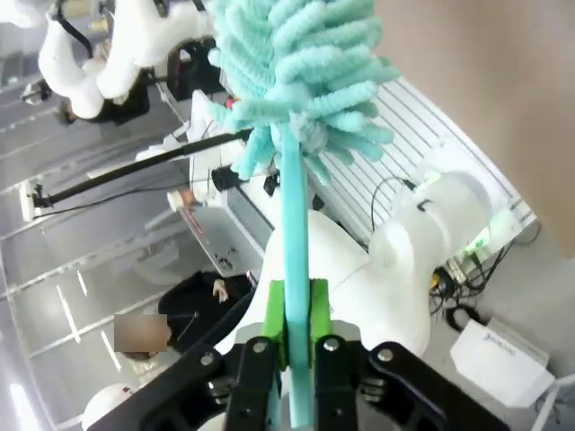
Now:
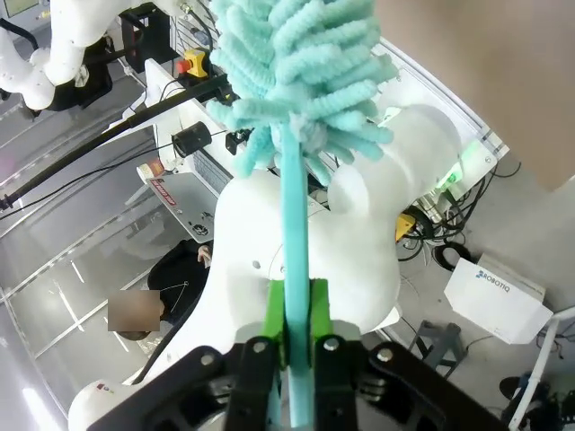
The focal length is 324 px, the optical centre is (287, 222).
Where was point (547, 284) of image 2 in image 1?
[552, 350]
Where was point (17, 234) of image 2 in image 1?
[30, 235]
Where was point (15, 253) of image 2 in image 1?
[26, 253]
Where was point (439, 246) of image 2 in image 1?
[450, 308]
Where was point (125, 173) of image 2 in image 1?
[151, 197]
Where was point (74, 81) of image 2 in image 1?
[116, 97]
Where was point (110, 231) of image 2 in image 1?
[123, 250]
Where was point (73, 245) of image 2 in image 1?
[86, 256]
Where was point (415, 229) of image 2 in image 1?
[438, 288]
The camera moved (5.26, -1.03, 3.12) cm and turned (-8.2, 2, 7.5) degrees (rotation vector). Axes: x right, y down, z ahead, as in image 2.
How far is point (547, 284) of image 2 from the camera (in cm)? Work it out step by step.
Match in image 1: (552, 350)
Lens distortion: too large to triangulate
Estimated depth ≈ 114.5 cm
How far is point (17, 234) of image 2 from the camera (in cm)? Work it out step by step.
Match in image 1: (30, 235)
Lens distortion: too large to triangulate
Estimated depth ≈ 236.6 cm
